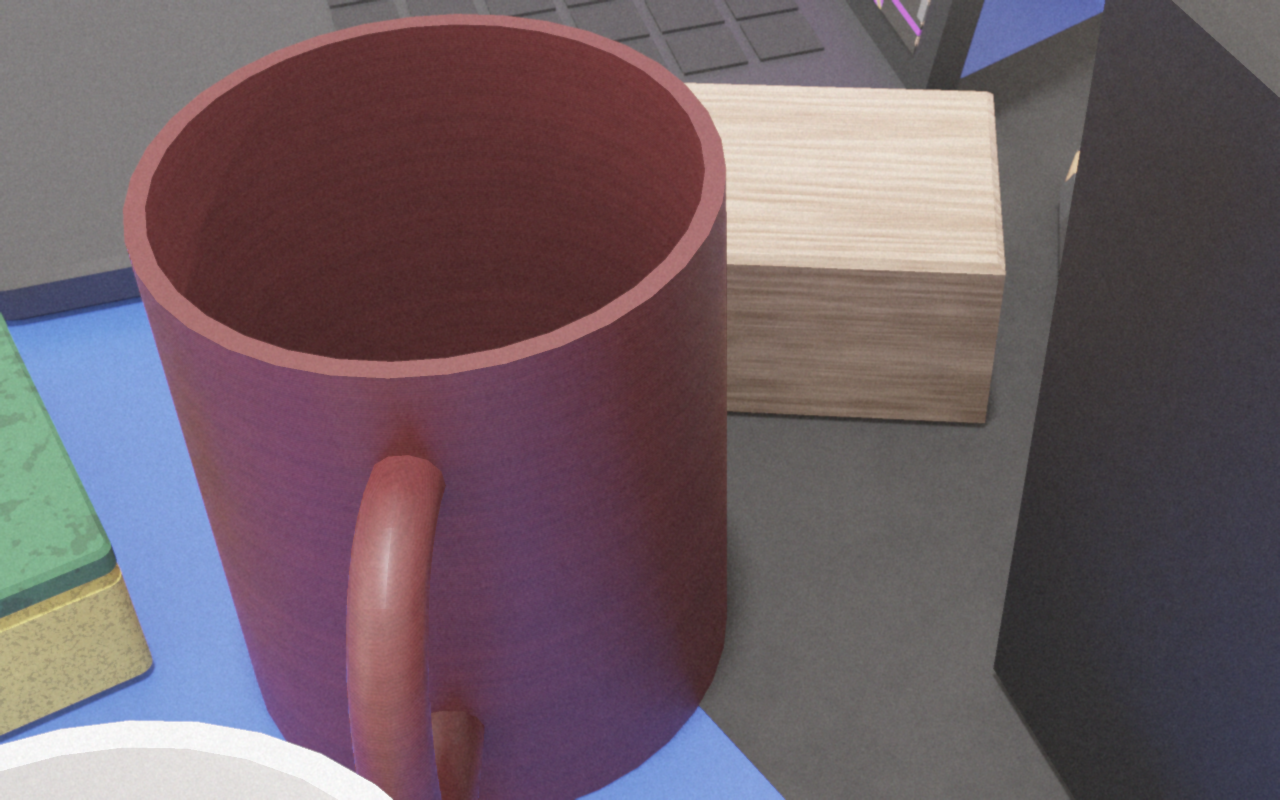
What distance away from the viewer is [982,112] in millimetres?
352

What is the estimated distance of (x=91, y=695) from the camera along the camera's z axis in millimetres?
303

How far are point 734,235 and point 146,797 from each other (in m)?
0.183

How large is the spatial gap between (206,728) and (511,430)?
70 mm

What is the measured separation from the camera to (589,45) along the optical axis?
0.889 feet

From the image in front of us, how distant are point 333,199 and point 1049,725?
14.5cm

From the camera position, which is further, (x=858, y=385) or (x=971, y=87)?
(x=971, y=87)

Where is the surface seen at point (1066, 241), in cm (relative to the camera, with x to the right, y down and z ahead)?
(5.7, -2.1, 23.6)

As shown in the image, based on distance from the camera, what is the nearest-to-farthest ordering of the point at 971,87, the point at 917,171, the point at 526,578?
the point at 526,578 → the point at 917,171 → the point at 971,87

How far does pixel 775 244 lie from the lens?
32.4 centimetres

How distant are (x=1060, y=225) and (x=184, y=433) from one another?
0.675ft

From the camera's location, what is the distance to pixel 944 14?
0.390 meters

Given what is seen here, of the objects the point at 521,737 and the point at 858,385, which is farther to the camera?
the point at 858,385

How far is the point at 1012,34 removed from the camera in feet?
1.466

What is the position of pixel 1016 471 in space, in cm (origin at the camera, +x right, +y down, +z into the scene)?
(7.2, 1.4, 33.6)

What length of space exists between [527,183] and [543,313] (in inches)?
1.13

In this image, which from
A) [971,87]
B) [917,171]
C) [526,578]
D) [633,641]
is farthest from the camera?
[971,87]

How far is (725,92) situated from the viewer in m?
0.361

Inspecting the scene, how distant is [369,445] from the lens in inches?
8.92

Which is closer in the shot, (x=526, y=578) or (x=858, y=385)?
(x=526, y=578)

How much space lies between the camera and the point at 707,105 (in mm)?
357

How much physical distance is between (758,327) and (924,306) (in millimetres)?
31

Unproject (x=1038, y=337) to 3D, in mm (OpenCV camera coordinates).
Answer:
(82, -13, 364)
